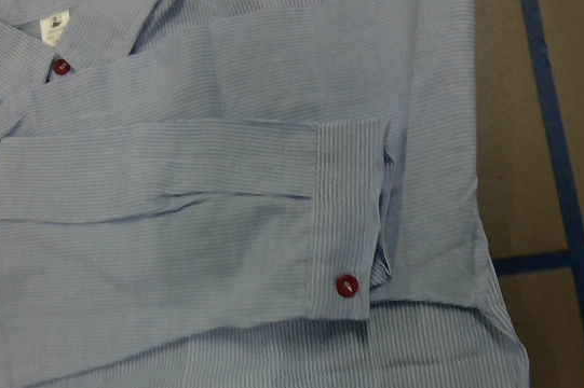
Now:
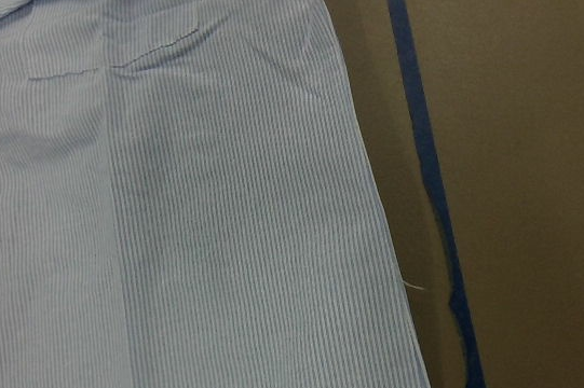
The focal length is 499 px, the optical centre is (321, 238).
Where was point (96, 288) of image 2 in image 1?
out of view
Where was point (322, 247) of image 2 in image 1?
out of view
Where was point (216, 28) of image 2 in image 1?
out of view
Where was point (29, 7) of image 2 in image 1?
[188, 354]
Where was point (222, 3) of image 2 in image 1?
[409, 386]
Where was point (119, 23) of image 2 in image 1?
out of view
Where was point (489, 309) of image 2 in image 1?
out of view
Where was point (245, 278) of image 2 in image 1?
out of view
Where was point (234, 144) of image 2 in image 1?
out of view
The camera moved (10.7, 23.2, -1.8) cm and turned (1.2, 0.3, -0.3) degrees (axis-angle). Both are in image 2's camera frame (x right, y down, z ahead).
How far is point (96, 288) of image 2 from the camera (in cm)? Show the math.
Same point in image 1: out of view, so can't triangulate
Depth ≈ 28.7 cm
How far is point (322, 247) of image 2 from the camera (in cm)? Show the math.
Same point in image 1: out of view, so can't triangulate
Depth ≈ 26.1 cm
